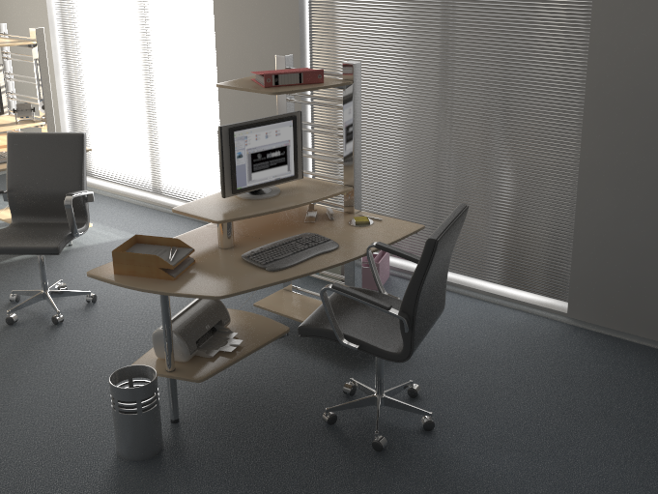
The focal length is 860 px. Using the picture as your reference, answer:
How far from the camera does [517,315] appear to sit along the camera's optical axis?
17.0ft

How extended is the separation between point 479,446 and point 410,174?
2.12 m

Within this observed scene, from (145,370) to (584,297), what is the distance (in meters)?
2.55

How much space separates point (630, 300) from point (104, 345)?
117 inches

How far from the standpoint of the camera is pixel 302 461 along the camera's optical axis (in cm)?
386

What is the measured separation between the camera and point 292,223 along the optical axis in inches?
181

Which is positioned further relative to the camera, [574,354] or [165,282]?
[574,354]

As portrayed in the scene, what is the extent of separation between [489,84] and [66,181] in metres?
2.64

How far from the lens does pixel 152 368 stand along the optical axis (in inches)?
154

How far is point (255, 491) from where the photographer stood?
367 centimetres

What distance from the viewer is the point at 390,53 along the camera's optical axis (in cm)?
537

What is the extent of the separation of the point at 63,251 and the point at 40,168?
1130mm

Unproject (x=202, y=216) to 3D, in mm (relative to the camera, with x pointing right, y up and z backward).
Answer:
(-629, 155, -4263)

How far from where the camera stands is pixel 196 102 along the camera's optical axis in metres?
6.57

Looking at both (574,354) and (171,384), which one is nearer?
(171,384)

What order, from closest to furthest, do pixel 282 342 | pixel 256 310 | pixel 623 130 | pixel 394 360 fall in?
1. pixel 394 360
2. pixel 623 130
3. pixel 282 342
4. pixel 256 310

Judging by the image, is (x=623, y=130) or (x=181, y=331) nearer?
(x=181, y=331)

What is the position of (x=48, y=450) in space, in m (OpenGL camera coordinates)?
(-1.28, -0.93, -3.97)

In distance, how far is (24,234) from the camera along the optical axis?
5.05 m

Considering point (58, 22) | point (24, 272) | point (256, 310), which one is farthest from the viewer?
point (58, 22)

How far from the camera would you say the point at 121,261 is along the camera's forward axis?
3964 mm

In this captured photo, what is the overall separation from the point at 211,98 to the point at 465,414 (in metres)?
3.52

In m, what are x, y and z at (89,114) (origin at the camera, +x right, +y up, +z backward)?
(-2.09, 1.16, -7.44)
